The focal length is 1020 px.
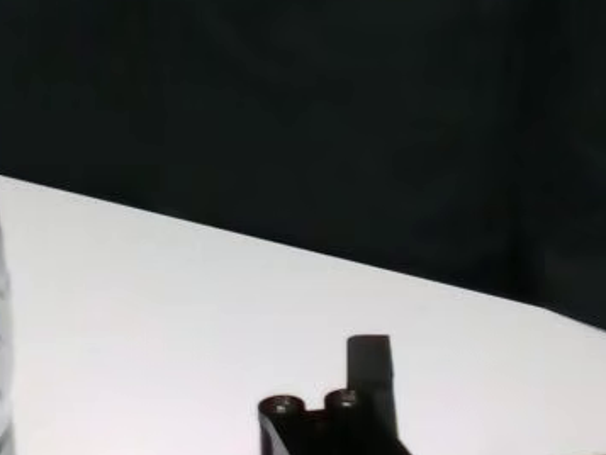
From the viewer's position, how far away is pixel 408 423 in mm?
383

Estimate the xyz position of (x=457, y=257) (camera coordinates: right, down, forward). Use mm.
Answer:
(77, 15, 512)

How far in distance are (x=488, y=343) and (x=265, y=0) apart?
18.8 cm

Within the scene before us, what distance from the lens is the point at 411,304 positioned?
1.575ft

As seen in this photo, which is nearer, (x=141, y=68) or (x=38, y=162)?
(x=141, y=68)

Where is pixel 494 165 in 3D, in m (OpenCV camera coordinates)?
(0.092, -0.030, 0.489)

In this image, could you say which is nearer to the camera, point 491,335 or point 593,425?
point 593,425

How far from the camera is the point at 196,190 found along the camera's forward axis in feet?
1.79

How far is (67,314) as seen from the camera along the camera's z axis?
44.8cm

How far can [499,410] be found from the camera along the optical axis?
39.8 cm

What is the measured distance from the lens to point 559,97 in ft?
1.49

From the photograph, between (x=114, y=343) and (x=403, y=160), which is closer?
(x=114, y=343)

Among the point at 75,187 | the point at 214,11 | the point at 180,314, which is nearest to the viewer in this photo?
the point at 180,314

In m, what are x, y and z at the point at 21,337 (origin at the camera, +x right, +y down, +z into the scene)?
(-0.115, 0.045, 0.428)

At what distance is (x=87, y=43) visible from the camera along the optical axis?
531mm

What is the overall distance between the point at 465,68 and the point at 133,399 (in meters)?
0.21

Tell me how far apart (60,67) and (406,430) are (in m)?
0.28

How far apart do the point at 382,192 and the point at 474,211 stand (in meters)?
0.05

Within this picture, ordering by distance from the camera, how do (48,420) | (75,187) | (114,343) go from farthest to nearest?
(75,187)
(114,343)
(48,420)

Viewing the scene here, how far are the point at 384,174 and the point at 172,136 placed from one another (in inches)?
4.53

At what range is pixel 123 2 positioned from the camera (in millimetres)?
511

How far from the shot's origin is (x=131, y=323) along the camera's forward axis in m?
0.45

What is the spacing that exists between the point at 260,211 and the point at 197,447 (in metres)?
0.19
